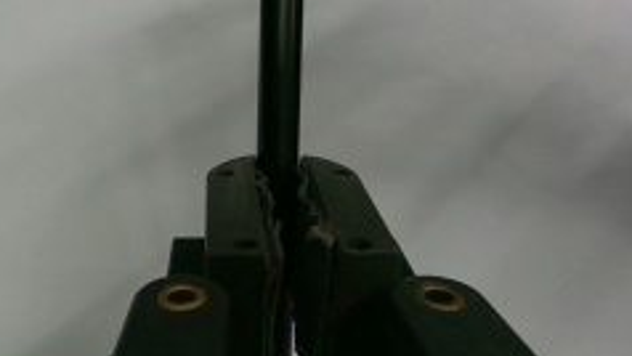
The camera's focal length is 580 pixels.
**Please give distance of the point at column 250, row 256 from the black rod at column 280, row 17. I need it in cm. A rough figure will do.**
Approximately 3 cm

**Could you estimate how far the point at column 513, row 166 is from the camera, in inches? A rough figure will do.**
Approximately 10 in

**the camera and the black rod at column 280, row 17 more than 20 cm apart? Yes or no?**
No

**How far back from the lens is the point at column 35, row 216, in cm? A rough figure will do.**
Approximately 17 cm

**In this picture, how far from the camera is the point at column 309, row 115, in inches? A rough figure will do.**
Approximately 9 in

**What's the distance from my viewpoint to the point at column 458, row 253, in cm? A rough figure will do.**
Approximately 21 cm

